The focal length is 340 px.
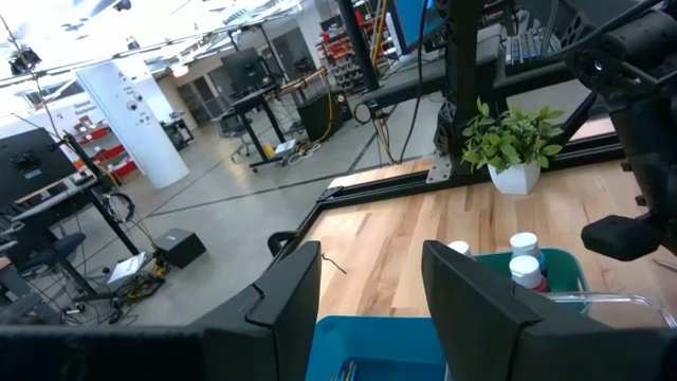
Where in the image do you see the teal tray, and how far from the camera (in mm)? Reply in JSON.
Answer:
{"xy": [369, 344], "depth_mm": 429}

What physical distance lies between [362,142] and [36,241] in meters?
3.312

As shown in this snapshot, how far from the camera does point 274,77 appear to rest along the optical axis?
4.892m

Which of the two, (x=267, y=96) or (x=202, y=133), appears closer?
(x=267, y=96)

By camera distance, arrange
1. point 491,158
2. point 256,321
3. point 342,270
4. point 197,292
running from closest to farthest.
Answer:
1. point 256,321
2. point 491,158
3. point 342,270
4. point 197,292

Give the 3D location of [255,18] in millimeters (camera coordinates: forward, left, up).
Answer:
(5522, 1396, 2836)

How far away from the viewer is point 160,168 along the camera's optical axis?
4.990 m

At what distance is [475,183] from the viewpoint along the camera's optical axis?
70.9cm

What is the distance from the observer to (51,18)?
4.184 m

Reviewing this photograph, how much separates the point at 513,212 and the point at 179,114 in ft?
19.564

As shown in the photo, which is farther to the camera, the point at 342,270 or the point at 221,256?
the point at 221,256

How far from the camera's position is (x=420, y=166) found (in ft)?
2.825

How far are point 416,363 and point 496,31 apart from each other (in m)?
1.286

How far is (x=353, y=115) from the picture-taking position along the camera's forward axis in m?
5.208

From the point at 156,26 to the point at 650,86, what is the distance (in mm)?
6206

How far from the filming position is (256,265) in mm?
2638

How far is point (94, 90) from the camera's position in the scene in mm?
4391

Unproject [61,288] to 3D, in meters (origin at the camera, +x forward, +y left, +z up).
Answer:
(2.929, 2.416, -0.817)
